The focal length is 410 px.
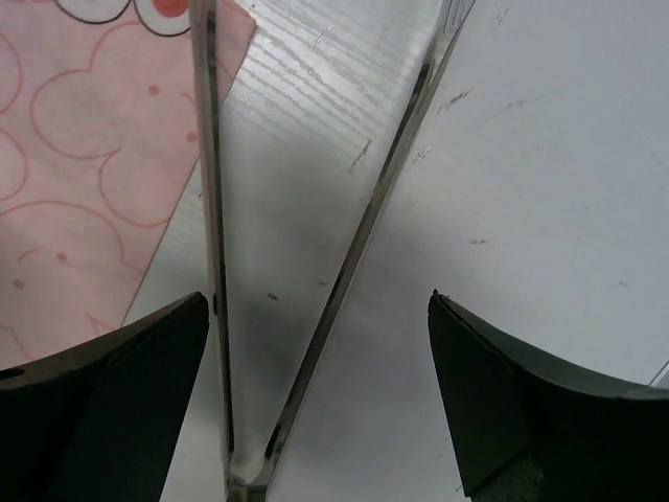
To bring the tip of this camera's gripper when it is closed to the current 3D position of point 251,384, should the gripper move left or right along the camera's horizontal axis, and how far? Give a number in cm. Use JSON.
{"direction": "left", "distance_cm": 3.2}

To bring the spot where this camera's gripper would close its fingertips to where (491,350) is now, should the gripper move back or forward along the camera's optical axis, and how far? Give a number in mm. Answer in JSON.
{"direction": "back", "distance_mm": 57}

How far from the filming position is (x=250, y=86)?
0.152 meters

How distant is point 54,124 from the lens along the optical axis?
0.149 m

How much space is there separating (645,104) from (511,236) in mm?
76

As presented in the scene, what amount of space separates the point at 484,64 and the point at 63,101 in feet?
0.521

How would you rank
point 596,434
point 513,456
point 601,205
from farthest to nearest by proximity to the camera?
point 601,205
point 513,456
point 596,434

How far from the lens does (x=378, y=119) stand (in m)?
0.160

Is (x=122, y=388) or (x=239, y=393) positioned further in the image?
(x=239, y=393)

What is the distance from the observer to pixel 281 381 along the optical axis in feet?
0.619

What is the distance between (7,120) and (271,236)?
0.341ft

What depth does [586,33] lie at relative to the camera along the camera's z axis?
0.522 ft

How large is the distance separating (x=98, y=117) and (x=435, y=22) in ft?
0.428

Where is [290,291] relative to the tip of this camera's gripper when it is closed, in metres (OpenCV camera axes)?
(-0.013, -0.002, 0.027)

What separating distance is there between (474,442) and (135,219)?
14.3 centimetres

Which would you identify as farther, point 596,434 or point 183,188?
point 183,188

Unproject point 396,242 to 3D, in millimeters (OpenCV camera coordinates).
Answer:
(26, -6, 175)

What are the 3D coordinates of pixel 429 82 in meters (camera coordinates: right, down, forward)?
(0.037, -0.068, 0.158)

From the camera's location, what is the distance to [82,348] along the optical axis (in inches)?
3.65

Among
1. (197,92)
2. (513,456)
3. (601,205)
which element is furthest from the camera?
(601,205)

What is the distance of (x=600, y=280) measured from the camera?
0.191m

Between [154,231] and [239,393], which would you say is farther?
[239,393]

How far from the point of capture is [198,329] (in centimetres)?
13.9

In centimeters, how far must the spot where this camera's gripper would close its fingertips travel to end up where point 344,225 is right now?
3.8

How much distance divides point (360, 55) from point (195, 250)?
0.100 metres

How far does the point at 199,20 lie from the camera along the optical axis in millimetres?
144

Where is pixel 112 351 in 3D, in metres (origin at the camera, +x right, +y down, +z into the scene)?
(-0.049, 0.021, 0.090)
